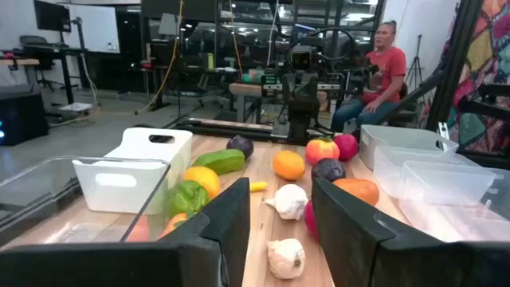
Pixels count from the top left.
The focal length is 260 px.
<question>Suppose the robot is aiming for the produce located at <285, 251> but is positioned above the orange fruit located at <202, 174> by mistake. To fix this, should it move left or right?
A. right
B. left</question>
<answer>A.</answer>
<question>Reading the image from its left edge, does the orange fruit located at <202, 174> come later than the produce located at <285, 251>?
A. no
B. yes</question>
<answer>A.</answer>
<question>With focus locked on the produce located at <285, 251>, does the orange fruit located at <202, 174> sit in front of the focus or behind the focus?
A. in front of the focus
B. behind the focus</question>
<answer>B.</answer>
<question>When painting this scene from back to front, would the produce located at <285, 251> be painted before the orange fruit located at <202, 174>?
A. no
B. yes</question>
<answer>A.</answer>
